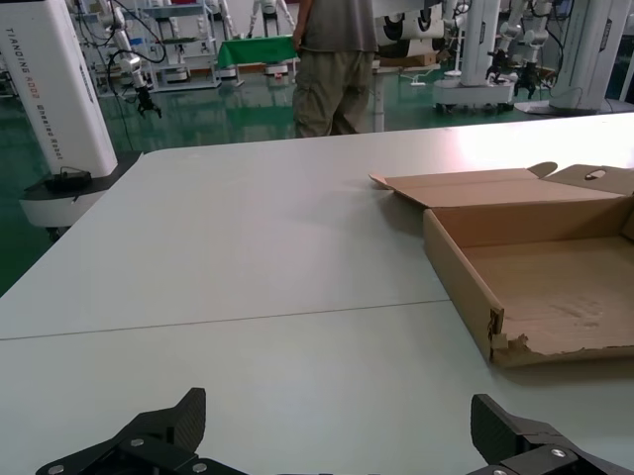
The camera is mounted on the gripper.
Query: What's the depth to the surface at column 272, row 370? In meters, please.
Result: Relative to the camera, the surface at column 272, row 370 sits at a depth of 0.326 m.
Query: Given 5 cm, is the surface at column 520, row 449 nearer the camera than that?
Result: No.
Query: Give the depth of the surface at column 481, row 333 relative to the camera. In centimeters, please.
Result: The surface at column 481, row 333 lies at roughly 31.3 cm from the camera.
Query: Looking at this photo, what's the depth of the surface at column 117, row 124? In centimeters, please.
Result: Measured from the camera, the surface at column 117, row 124 is 384.2 cm away.
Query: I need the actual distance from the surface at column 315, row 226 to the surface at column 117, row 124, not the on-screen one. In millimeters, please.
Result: The estimated distance from the surface at column 117, row 124 to the surface at column 315, row 226 is 3994 mm.
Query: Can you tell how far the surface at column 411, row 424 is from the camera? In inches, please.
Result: The z-distance from the camera to the surface at column 411, row 424 is 10.8 in.
